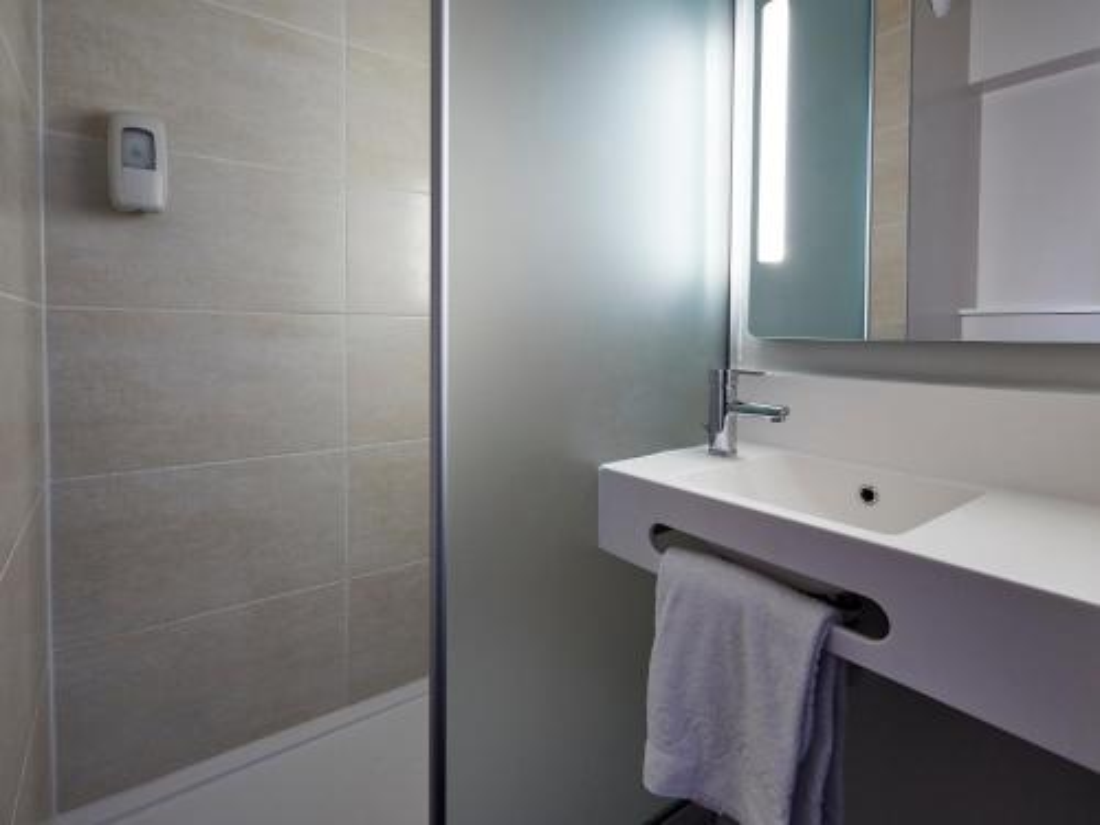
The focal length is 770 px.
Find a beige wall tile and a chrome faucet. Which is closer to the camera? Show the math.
Beige wall tile: pixel (190, 388), depth ≈ 141.4 cm
Chrome faucet: pixel (733, 412), depth ≈ 126.1 cm
Depths: 126.1 < 141.4
Closer: chrome faucet
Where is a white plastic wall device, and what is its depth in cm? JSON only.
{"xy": [137, 161], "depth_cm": 129.4}
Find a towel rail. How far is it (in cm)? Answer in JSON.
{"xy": [812, 588], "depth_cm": 97.1}
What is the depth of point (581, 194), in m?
1.15
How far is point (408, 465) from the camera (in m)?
1.73
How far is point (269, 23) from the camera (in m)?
1.46
